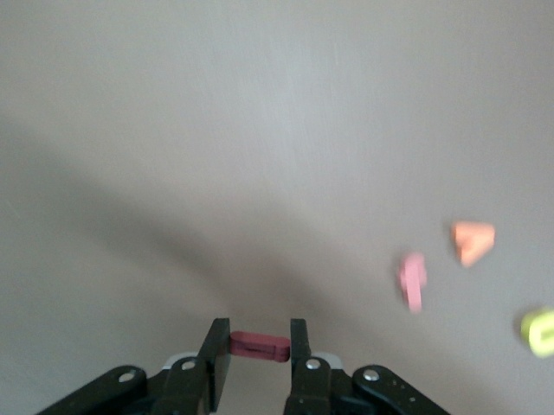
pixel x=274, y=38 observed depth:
0.201 m
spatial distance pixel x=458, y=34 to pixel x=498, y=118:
0.057 m
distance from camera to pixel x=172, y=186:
0.209 m
